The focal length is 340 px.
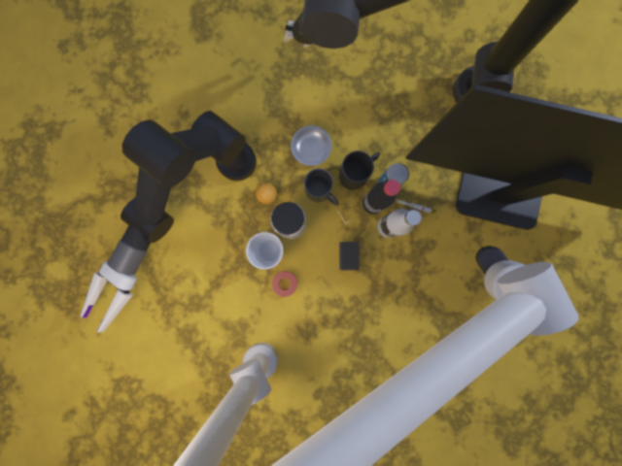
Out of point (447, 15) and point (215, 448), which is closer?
point (215, 448)

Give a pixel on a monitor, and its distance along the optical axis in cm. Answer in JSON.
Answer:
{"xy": [524, 154], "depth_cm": 65.2}

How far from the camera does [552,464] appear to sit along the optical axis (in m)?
0.89

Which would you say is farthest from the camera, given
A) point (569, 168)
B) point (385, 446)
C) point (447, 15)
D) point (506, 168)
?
point (447, 15)

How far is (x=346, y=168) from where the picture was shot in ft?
3.06

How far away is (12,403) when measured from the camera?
90.5 centimetres

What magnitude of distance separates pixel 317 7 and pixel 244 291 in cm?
67.0

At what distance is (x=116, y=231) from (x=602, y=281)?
131.3cm

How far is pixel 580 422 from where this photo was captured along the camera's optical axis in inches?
35.19

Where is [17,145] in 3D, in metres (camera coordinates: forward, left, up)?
(0.947, 0.812, 0.243)

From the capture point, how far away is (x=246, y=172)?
0.90m

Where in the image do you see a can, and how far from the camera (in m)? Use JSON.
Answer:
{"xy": [396, 174], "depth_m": 0.800}

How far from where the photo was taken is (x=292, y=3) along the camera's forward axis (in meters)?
0.97

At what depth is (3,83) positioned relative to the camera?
95.7 centimetres

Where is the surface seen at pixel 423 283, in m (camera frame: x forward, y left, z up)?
(0.917, -0.301, -0.137)

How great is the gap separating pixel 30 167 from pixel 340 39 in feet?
3.01

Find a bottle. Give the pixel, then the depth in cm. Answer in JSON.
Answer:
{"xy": [381, 196], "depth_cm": 75.6}

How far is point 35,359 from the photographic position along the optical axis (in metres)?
0.91

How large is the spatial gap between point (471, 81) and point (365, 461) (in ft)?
2.96

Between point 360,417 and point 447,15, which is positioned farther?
point 447,15
